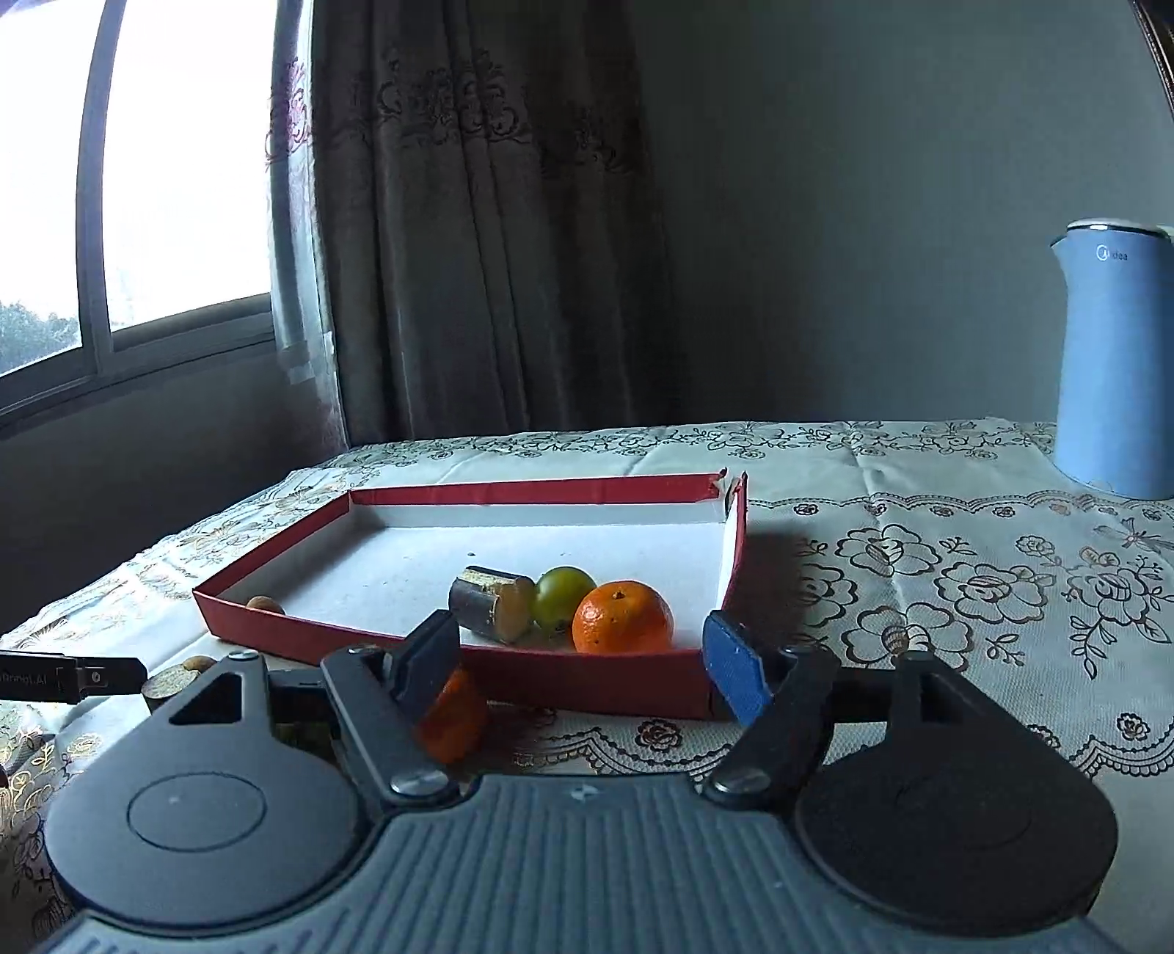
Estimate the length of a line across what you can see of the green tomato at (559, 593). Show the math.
Actual size ~ 3.4 cm
Edge pixels: (539, 627), (576, 568)
Apparent size = sqrt((576 - 539)**2 + (627 - 568)**2) = 70 px
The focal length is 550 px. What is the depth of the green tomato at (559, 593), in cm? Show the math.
Depth = focal length * actual size / apparent size = 550 * 3.4 / 70 = 26.7 cm
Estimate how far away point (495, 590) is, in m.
0.260
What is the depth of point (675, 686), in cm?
19.8
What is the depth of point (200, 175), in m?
0.735
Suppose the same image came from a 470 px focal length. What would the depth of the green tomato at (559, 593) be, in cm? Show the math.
Depth = focal length * actual size / apparent size = 470 * 3.4 / 70 = 22.8 cm
